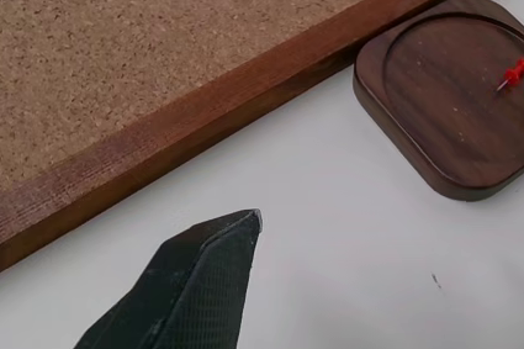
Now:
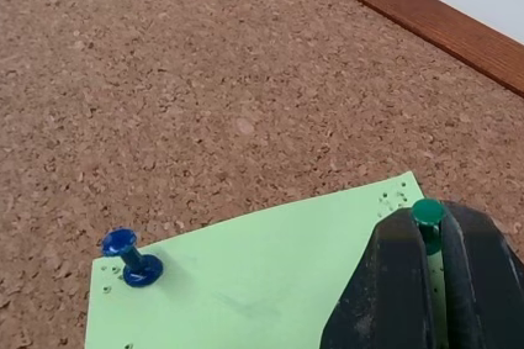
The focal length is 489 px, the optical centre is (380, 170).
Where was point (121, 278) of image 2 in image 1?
out of view
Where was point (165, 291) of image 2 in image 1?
out of view
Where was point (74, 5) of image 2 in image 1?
out of view
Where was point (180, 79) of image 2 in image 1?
out of view
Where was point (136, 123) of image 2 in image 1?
out of view
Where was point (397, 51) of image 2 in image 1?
out of view
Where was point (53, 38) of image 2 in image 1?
out of view
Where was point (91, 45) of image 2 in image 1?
out of view
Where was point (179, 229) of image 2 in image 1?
out of view
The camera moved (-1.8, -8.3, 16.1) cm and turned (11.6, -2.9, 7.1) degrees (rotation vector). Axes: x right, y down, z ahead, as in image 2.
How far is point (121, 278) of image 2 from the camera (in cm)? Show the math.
Same point in image 1: out of view, so can't triangulate
Depth ~ 9.9 cm
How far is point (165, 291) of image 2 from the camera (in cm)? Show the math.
Same point in image 1: out of view, so can't triangulate
Depth ~ 9.7 cm
